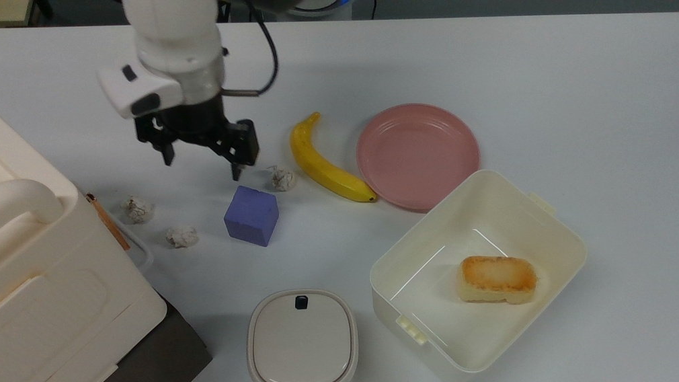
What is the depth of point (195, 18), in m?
0.56
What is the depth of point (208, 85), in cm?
64.0
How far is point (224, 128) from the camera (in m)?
0.73
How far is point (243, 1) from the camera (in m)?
0.64
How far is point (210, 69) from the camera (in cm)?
62.5
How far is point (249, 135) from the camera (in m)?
0.73
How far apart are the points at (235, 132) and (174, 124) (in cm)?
7.5
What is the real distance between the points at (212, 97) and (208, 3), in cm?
12.8
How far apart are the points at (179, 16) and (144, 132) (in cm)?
23.9
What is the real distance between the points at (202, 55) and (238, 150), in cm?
18.4
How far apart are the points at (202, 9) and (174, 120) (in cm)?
16.0
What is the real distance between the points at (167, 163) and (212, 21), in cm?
27.1
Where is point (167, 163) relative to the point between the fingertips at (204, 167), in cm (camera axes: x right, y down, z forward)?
-4.7, -0.4, -1.2
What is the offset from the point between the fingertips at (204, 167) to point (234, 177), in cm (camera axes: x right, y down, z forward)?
4.5, 1.5, -1.2
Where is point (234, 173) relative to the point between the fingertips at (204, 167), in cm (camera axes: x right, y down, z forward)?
4.5, 1.1, -2.1
